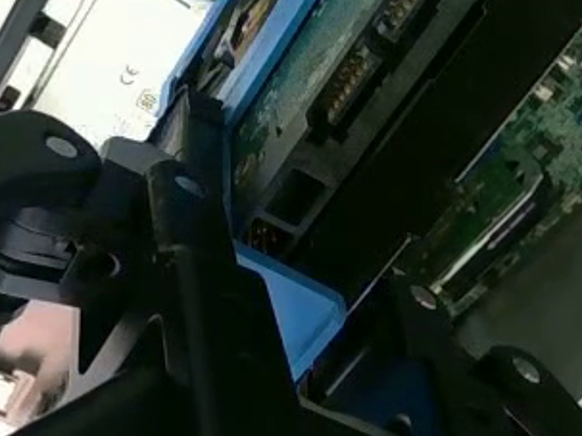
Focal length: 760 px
In the actual world, the spot at (444, 331) is how far from the spot at (463, 427)?
About 34 millimeters.
So how far is the spot at (390, 166) from the spot at (91, 212)?
About 52 millimeters.
i need the depth for the spot at (444, 331)
About 130 millimeters.
Need to know the nearer one: the spot at (35, 2) or the spot at (91, 212).
The spot at (91, 212).
